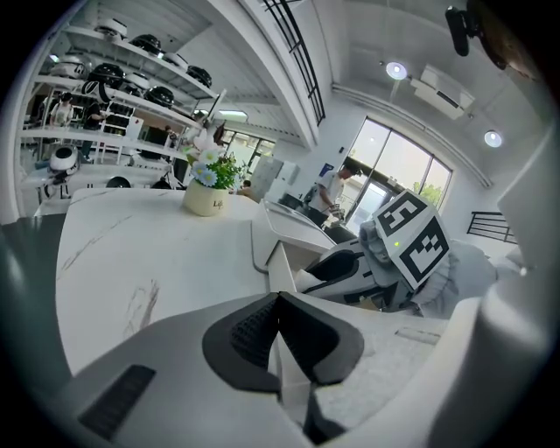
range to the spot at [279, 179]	12.6 ft.
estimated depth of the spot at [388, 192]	10.7 ft.
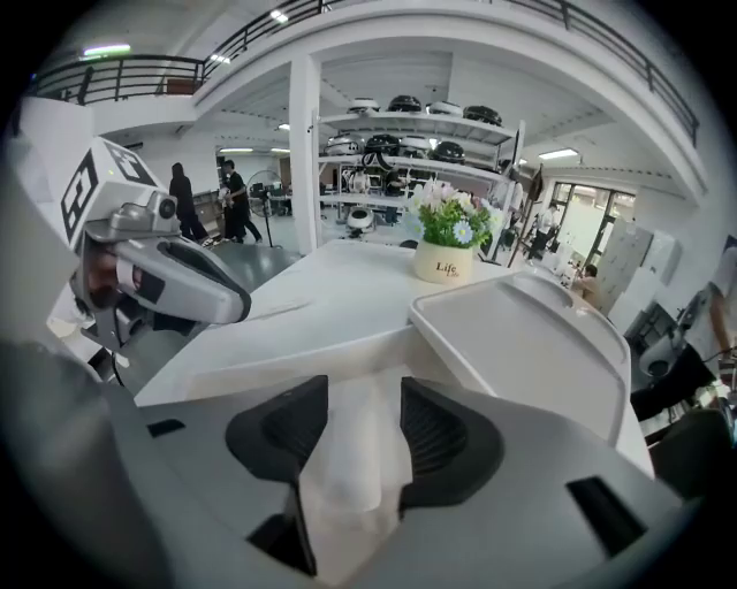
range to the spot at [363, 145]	4.9 ft.
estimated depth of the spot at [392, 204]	5.3 ft.
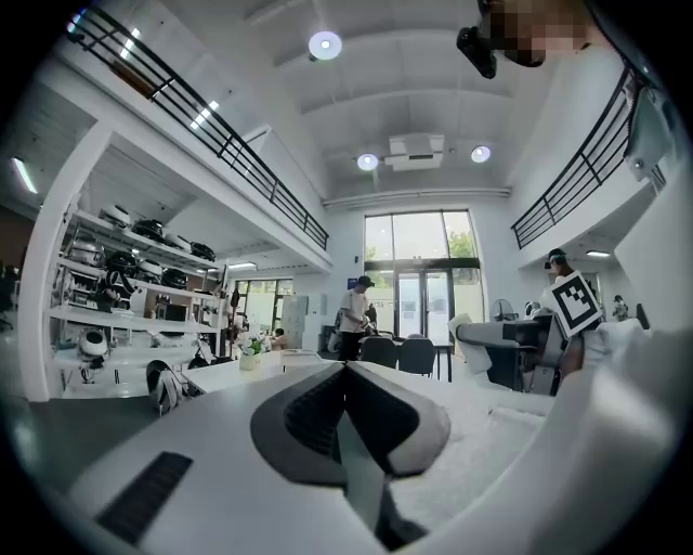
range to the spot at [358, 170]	15.8 ft.
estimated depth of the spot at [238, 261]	14.5 ft.
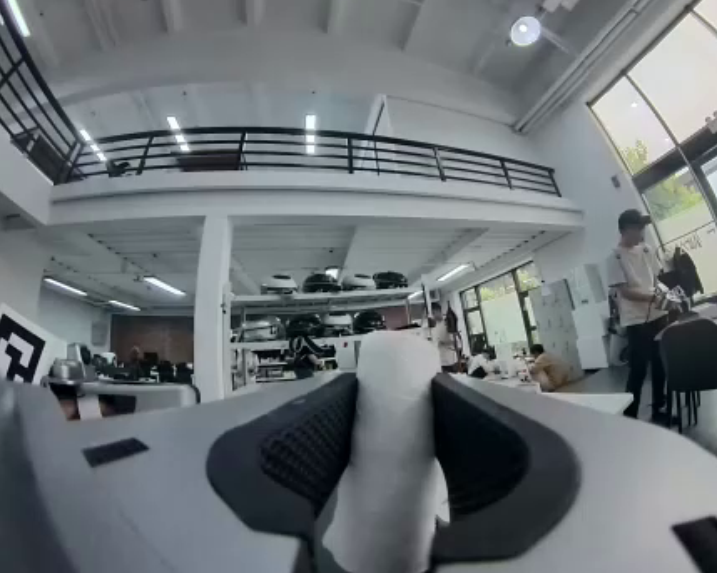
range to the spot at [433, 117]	11.5 ft.
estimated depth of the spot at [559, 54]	8.1 ft.
